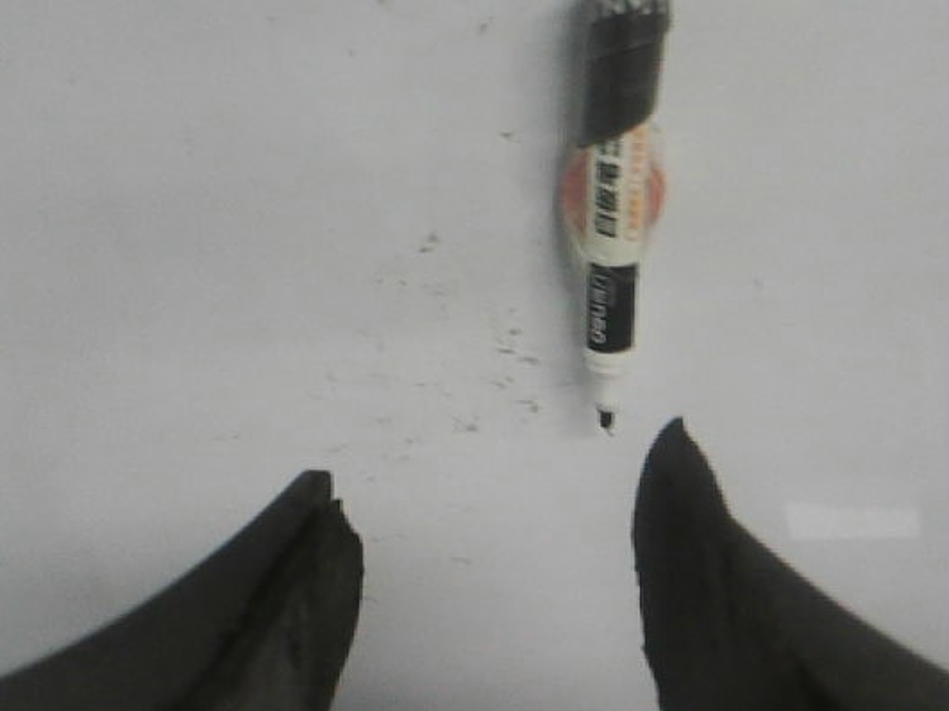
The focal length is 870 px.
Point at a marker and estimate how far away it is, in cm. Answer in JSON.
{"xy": [612, 183], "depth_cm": 23.4}
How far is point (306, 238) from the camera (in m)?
0.272
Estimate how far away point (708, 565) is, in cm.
9.9
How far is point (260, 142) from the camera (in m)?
0.260
